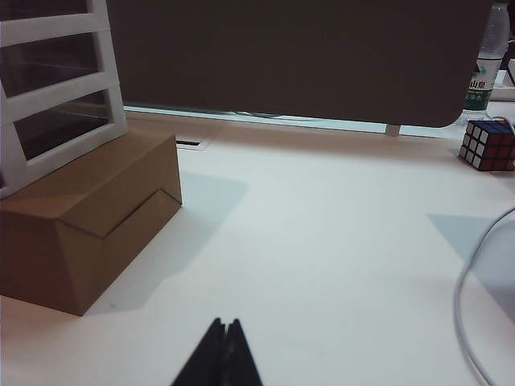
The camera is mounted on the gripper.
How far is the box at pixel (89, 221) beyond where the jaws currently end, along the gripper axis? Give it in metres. 0.158 metres in the pointing direction.
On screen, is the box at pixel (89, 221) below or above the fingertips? The box at pixel (89, 221) appears above the fingertips in the photo.
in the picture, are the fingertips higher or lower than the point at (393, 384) The fingertips are higher in the picture.
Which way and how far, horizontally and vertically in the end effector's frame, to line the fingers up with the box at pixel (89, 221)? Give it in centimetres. Move the gripper 12.3 centimetres left and 8.1 centimetres down.
